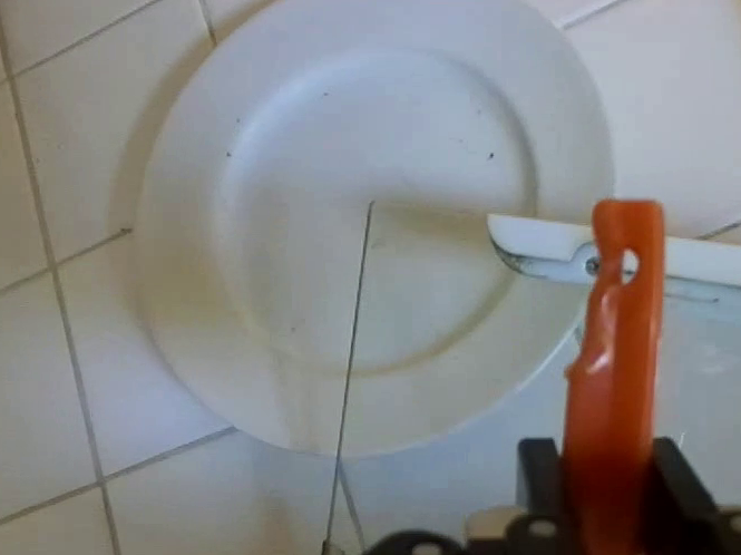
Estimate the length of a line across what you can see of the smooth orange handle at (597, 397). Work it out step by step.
Real size ~ 1.7 cm
Endpoints: (567, 395), (653, 401)
Size in the image = sqrt((653 - 567)**2 + (401 - 395)**2) = 86 px
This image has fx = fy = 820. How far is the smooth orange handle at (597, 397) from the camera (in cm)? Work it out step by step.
Depth = focal length * real size / size in the image = 820 * 1.7 / 86 = 16.2 cm
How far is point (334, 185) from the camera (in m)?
0.357
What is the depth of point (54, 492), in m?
0.380
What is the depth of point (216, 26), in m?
0.400
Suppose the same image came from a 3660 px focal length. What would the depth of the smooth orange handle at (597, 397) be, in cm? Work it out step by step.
Depth = focal length * real size / size in the image = 3660 * 1.7 / 86 = 72.3 cm
